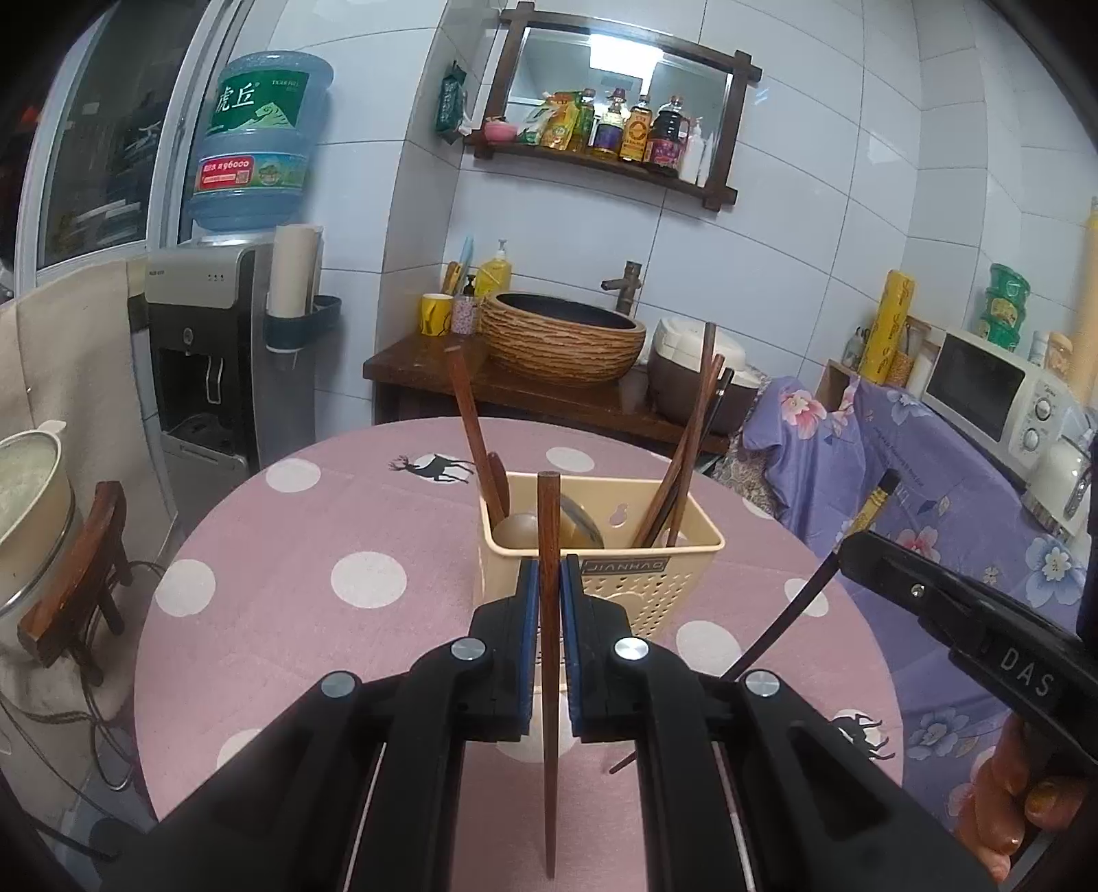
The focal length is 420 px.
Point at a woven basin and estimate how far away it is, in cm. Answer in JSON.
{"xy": [550, 339], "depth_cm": 79.9}
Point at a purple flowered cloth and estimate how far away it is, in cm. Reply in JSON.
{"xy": [821, 456], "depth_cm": 78.4}
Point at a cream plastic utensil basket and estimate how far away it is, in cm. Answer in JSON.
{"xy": [646, 580], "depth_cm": 23.3}
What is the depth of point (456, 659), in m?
0.074
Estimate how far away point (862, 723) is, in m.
0.266
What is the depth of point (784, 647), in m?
0.357
